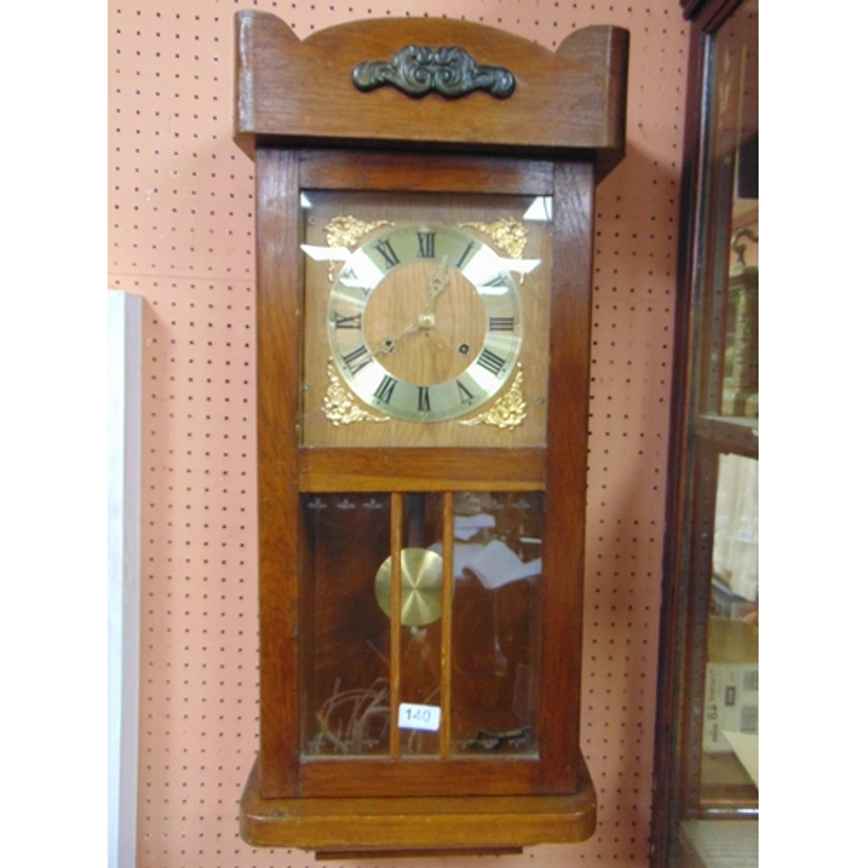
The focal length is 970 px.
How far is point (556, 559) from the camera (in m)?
0.89
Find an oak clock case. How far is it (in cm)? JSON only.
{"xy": [424, 429], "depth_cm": 88.3}
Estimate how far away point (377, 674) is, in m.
0.91
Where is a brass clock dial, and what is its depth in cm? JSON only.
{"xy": [424, 322], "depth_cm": 88.8}
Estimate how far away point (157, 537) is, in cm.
104.7
